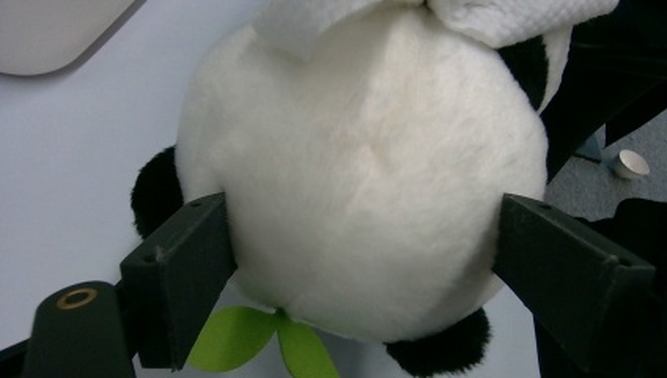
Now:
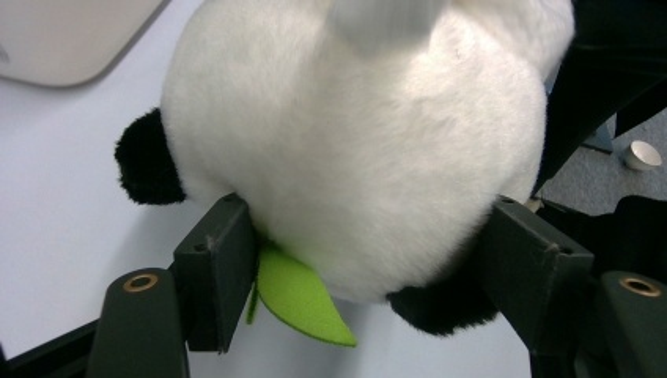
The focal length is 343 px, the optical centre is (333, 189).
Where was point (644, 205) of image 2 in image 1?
[647, 209]
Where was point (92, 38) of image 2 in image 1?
[63, 23]
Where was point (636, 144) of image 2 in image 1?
[624, 153]
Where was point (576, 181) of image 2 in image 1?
[567, 190]
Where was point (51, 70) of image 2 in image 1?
[15, 55]
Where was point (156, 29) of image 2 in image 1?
[138, 19]
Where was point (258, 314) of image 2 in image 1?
hidden
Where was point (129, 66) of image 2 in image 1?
[107, 57]
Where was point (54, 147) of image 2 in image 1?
[16, 140]
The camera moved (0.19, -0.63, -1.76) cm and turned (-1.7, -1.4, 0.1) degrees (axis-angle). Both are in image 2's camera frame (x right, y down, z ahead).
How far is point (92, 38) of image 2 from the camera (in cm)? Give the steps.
Same point in image 1: (63, 23)
Lens distortion: small
Corrected for the turn = (63, 23) rotated by (1.7, 1.4, -0.1) degrees = (72, 14)
Disparity in y = 14 - 38 = -24 px
Pixels from centre = 14 - 189 = -175 px
Depth = (focal length * move down - pixels from centre * move ahead) / disparity = (343 * (-0.63) - (-175) * (-1.76)) / (-24) = (-216.09 - 308) / (-24) = -524.09 / (-24) = 21.8 cm
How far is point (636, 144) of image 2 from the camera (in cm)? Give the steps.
Same point in image 1: (624, 153)
Lens distortion: small
Corrected for the turn = (624, 153) rotated by (1.7, 1.4, -0.1) degrees = (640, 141)
Disparity in x = 640 - 636 = 4 px, too small to triangulate
Depth ~ 130.2 cm
